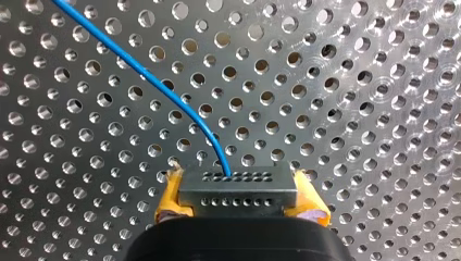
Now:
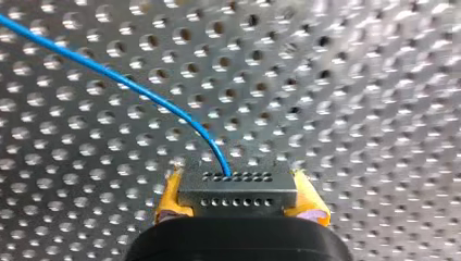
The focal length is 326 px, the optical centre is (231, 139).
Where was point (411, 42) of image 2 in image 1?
out of view
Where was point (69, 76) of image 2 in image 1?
[191, 129]
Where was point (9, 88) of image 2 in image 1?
[132, 141]
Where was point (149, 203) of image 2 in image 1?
hidden
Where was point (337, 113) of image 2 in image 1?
[441, 158]
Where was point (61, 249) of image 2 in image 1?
out of view
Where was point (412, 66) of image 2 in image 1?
out of view
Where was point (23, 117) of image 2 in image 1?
[141, 168]
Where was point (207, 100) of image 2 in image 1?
[318, 149]
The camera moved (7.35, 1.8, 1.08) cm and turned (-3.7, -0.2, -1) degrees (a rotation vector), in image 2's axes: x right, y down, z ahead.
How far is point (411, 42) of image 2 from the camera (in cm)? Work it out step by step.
Same point in image 1: out of view, so can't triangulate
Estimated depth ≈ 19.2 cm
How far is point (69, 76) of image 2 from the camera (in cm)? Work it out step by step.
Same point in image 1: (191, 129)
Lens distortion: small
With the camera's turn undone = (191, 129) rotated by (3.7, 0.2, 1) degrees = (192, 107)
Shift in x = 192 - 69 = 123 px
Pixels from centre = 192 - 231 = -39 px
Depth = (focal length · move right - pixels from centre · move ahead) / shift = (326 · 7.35 - (-39) · 1.08) / 123 = (2396.1 - (-42.12)) / 123 = 2438.22 / 123 = 19.8 cm
